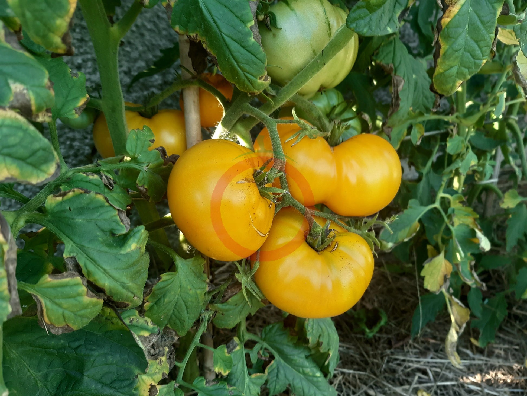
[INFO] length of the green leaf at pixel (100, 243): 78 millimetres
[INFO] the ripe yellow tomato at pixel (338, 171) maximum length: 109 millimetres
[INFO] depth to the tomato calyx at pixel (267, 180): 345 millimetres
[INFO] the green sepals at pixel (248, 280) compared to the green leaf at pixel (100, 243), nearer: The green leaf
